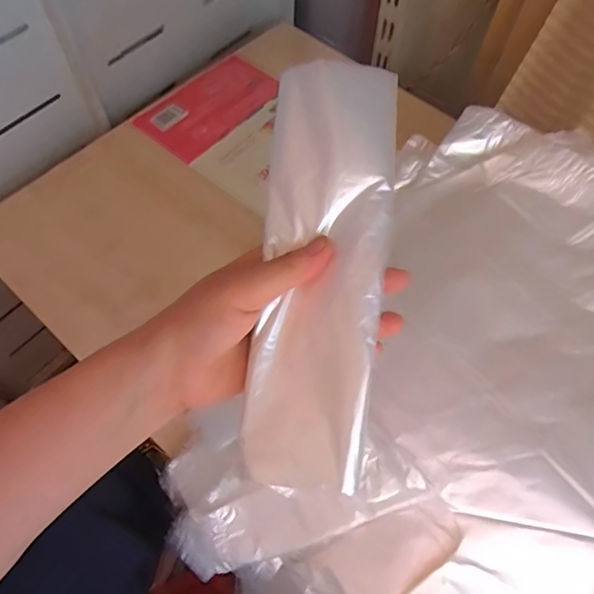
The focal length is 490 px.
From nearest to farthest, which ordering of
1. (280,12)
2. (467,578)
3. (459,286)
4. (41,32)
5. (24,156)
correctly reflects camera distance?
(467,578) → (459,286) → (41,32) → (24,156) → (280,12)

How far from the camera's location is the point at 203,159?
1.912 ft

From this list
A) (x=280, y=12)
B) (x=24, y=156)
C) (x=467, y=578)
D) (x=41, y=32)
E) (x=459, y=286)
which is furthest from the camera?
(x=280, y=12)

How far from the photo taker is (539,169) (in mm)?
409

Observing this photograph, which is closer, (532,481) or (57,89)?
(532,481)

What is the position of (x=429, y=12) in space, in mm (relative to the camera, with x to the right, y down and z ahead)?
(186, -400, 695)

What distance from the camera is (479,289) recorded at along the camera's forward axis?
0.372 meters

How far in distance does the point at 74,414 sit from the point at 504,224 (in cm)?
33.4

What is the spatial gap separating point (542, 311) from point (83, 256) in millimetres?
501

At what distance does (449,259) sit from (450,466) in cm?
15.0

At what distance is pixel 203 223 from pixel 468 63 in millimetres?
402

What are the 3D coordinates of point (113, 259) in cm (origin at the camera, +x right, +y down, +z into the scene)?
(-22.9, -4.7, 61.5)

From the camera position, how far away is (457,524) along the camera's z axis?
0.321 meters

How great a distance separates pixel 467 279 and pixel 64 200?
451 millimetres

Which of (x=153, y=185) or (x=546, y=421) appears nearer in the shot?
(x=546, y=421)

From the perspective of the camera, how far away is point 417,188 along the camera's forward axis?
439 millimetres

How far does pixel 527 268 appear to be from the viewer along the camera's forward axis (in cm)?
38.3

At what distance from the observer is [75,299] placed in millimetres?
602

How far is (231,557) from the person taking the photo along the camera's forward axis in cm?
34.4

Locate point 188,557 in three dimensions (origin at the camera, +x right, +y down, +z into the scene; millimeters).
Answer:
(-81, 196, 372)

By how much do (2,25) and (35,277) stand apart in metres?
0.260

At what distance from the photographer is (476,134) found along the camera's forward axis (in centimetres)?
44.2

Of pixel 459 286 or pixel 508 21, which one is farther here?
pixel 508 21
